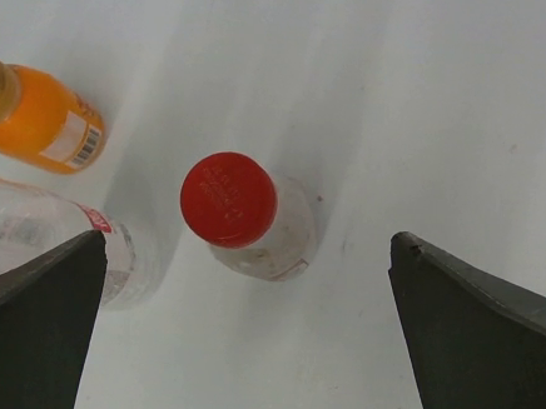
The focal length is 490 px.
- Looking at the front of a transparency of this image, is the orange-filled bottle located at (16, 108) on the right or left of the red cap located at (228, 196)?
- left
- After a quarter turn counterclockwise, is the red cap located at (228, 196) above or below the orange-filled bottle located at (16, 108)?
- above
